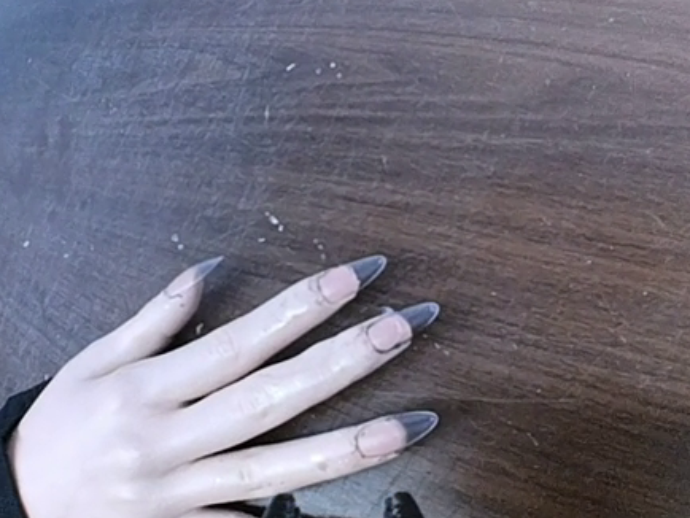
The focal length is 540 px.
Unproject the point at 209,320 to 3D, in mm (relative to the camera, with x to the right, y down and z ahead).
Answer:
(-51, 23, 199)

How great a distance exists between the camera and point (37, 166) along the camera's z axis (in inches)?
11.71

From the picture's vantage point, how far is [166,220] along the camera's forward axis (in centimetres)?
22.8

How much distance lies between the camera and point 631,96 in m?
0.159

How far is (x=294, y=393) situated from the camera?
0.150 m

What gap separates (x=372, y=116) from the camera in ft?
0.656

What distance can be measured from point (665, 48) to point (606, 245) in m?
0.079

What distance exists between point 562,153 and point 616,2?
7.2 cm

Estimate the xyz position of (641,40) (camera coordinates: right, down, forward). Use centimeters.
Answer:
(10.8, -7.7, 16.3)

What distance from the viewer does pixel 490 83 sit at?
184mm

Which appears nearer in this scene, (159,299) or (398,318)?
(398,318)

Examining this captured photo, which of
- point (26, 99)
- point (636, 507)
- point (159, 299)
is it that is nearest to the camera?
point (636, 507)

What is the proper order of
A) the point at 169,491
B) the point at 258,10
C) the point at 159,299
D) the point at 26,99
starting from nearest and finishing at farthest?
the point at 169,491 → the point at 159,299 → the point at 258,10 → the point at 26,99

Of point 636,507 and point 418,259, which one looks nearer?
point 636,507

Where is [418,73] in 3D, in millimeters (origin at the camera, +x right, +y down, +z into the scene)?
(29, -71, 198)

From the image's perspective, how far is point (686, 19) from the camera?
0.158 metres

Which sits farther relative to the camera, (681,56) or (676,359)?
(681,56)

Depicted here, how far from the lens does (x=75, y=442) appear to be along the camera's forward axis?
0.539 ft

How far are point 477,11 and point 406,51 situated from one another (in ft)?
0.112

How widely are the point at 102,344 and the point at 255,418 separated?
7.7 cm

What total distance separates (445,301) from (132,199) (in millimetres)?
158

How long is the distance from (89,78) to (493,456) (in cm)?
31.3

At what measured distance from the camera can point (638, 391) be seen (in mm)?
131
